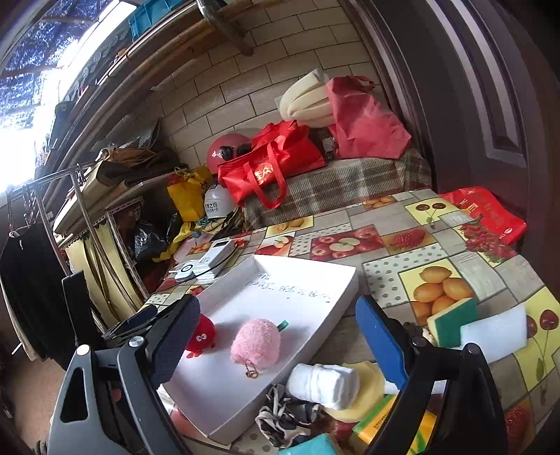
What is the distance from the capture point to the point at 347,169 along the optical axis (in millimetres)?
706

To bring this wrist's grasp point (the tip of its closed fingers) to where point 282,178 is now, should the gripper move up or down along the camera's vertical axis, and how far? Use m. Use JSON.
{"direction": "up", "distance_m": 0.240}

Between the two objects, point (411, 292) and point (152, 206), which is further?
point (152, 206)

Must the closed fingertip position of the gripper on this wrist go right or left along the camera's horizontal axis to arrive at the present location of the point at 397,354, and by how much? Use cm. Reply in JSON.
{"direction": "right", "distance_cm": 4.5}

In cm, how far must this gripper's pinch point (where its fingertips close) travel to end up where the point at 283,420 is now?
13.3

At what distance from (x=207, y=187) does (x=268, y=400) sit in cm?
103.9

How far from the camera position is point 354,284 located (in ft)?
0.999

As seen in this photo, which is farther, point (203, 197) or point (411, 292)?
point (203, 197)

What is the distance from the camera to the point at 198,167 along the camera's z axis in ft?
3.602

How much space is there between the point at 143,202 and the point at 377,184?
1288 mm

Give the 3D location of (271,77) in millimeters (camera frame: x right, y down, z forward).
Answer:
(-34, -830, 904)

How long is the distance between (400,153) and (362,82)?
1.552 ft

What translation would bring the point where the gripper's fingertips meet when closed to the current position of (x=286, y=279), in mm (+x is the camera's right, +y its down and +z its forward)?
(17, 47, 290)

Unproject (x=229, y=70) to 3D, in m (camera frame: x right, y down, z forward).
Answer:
(-0.268, -0.924, 0.911)

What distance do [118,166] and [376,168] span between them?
107.0cm

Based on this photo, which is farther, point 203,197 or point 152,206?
point 152,206

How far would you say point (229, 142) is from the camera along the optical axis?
2.949 ft

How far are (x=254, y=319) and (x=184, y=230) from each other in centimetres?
89.4

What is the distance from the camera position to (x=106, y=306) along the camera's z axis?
49.04 inches

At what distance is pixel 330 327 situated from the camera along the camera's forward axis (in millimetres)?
259

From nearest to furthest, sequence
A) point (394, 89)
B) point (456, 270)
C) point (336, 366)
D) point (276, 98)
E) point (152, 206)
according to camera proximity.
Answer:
point (336, 366)
point (456, 270)
point (394, 89)
point (276, 98)
point (152, 206)

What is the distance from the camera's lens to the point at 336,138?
78.6 centimetres

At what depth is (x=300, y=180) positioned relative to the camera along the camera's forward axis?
30.33 inches

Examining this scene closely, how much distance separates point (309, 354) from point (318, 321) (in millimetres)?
70

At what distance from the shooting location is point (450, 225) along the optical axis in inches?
13.86

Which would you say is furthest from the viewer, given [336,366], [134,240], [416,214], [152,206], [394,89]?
[152,206]

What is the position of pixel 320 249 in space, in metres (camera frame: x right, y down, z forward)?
(0.099, 0.027, 0.486)
